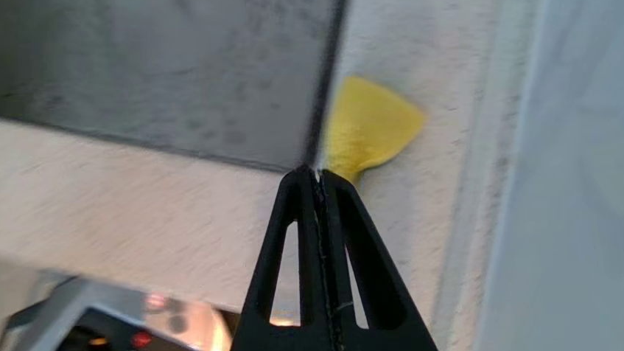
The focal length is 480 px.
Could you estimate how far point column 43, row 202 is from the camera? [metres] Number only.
0.346
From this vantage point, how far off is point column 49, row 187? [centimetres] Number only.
34.7
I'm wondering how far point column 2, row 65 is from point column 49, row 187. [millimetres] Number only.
363
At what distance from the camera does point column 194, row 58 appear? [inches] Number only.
23.9
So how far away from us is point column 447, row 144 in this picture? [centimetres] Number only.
34.8
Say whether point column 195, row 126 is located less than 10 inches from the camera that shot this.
nope
